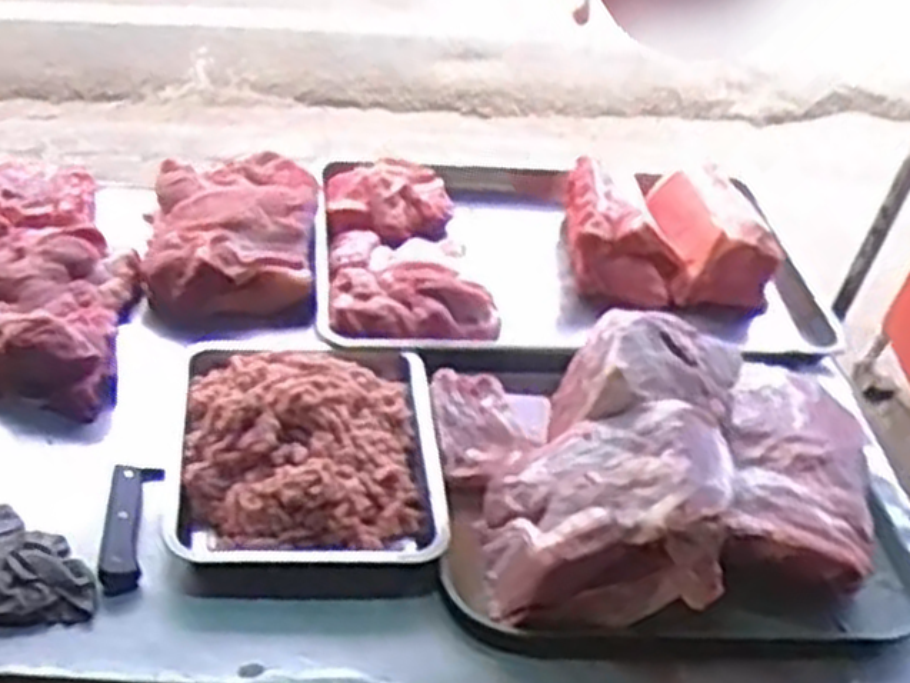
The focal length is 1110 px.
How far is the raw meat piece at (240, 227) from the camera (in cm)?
131.9
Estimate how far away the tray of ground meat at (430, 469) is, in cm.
107.2
